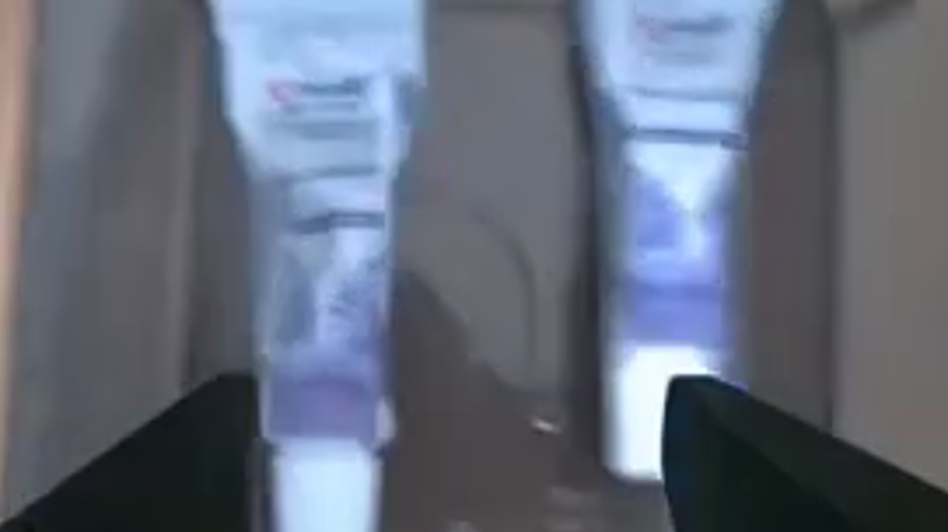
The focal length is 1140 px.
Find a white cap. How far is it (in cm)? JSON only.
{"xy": [323, 470], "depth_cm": 17.8}
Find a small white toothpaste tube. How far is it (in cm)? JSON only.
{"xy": [323, 22], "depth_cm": 19.1}
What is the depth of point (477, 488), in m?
0.197
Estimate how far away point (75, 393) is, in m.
0.197
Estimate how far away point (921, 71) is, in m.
0.183
